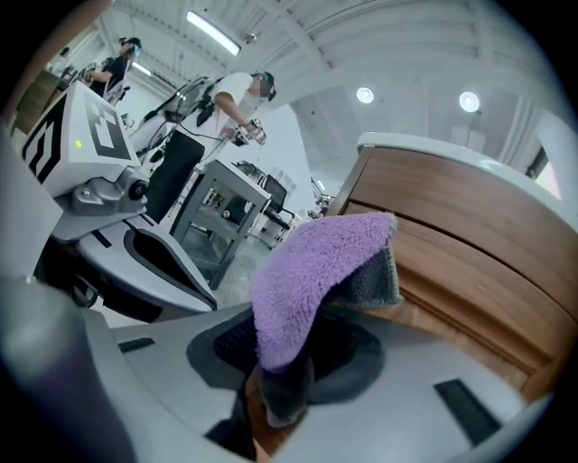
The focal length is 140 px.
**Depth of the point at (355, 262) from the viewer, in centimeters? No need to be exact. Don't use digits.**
Six centimetres.

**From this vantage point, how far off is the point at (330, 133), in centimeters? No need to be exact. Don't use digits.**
Four hundred sixty-five centimetres.

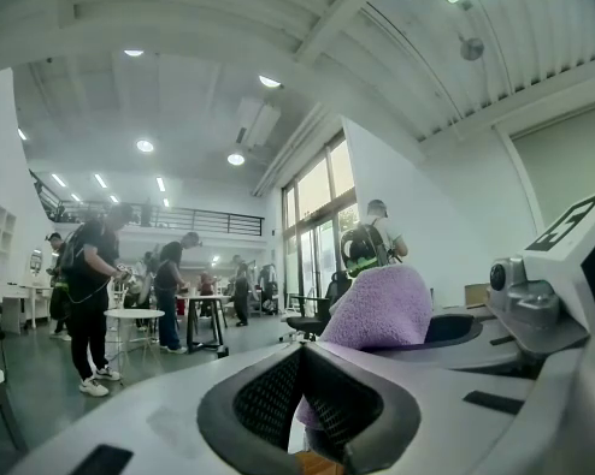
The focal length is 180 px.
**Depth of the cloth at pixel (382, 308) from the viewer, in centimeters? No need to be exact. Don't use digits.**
Ten centimetres.

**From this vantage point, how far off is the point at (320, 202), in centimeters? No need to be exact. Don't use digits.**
Four hundred forty centimetres.

